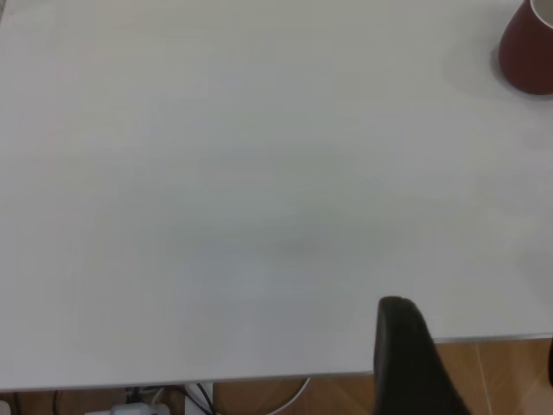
What's the camera's distance to the surface at (394, 294) (cm)?
46.1
Which has the larger distance to the camera, the surface at (136, 366) or the surface at (501, 115)?
surface at (501, 115)
the surface at (256, 136) further from lens than the surface at (211, 307)
yes
How far off is the surface at (501, 115) from the surface at (82, 241) (cm)?
42.6
Please report the distance between the lens and the surface at (112, 179). I need it in cm.
51.8
Determine the distance from the surface at (112, 179) to the surface at (136, 366). I need it in cm.
18.2
What's the z-distance of the surface at (82, 241) from the camera (cm)?
49.1
